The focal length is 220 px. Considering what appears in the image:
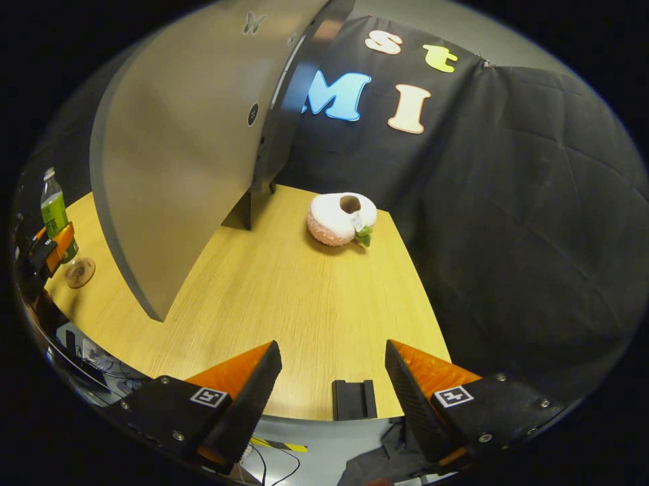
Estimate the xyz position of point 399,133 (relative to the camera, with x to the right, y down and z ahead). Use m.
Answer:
(0.301, -0.509, 0.739)

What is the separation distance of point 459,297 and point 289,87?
869 millimetres

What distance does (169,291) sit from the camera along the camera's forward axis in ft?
0.446

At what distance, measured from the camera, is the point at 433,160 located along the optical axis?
30.76 inches

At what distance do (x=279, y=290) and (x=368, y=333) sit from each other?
6.35 inches

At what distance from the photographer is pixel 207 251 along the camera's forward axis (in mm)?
363

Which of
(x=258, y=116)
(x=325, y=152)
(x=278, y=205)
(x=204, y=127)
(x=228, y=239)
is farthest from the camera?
(x=325, y=152)

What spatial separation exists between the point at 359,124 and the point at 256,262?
713 millimetres

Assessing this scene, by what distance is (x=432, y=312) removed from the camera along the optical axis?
371mm

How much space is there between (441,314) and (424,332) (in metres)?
0.504

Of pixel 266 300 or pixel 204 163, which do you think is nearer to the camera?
pixel 204 163

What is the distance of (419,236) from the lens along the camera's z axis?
2.802 ft

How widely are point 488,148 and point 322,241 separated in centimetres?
75.9

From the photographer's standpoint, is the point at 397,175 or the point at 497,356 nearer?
the point at 497,356

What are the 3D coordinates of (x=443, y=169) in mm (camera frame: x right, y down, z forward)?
(492, -357, 758)

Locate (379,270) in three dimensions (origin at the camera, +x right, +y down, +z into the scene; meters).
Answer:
(0.119, 0.067, 0.451)

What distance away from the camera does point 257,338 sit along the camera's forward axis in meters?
0.249

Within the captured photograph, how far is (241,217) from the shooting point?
1.585 feet

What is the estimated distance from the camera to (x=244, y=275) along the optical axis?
34.1 centimetres

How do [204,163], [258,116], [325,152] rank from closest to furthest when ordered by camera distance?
1. [204,163]
2. [258,116]
3. [325,152]

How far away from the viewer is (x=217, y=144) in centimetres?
17.3

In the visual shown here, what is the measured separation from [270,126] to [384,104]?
63.4 centimetres
